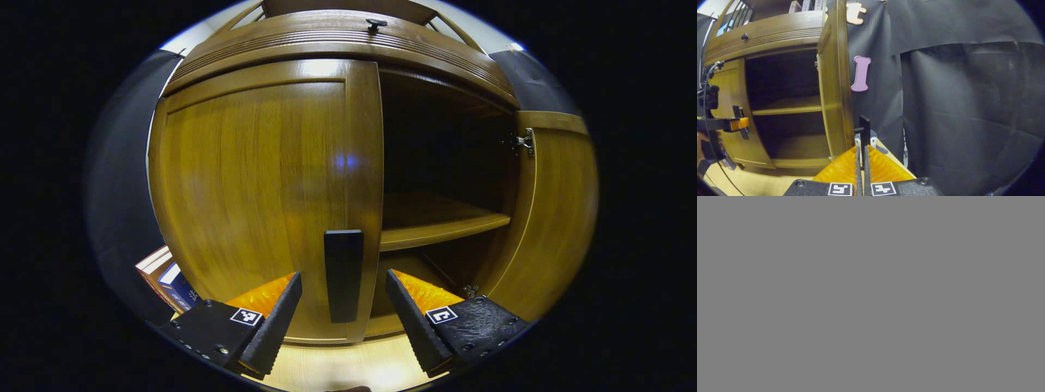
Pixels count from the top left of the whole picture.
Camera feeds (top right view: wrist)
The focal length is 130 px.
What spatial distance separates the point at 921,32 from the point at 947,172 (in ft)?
2.959

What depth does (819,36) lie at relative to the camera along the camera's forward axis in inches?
13.06

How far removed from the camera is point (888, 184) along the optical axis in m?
0.066

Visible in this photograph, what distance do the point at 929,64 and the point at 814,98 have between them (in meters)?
0.610

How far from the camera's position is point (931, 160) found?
64.4 centimetres

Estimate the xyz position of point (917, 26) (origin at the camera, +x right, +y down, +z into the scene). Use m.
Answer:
(0.289, -0.476, 0.628)

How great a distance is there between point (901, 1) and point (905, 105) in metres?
0.928

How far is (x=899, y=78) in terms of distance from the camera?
1.040 metres

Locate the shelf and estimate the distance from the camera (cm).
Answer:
(788, 105), 41.6 cm

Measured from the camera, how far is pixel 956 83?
508mm

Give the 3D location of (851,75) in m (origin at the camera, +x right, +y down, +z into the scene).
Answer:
(-0.147, -0.194, 0.982)

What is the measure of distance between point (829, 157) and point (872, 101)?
659 millimetres

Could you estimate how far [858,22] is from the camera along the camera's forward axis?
912 mm

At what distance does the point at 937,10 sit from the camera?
466mm

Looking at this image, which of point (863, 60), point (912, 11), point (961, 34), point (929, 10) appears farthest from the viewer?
point (863, 60)

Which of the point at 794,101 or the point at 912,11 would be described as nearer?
the point at 794,101

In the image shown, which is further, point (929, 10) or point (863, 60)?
point (863, 60)

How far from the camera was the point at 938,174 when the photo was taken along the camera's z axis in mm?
573

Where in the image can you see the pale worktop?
(761,186)
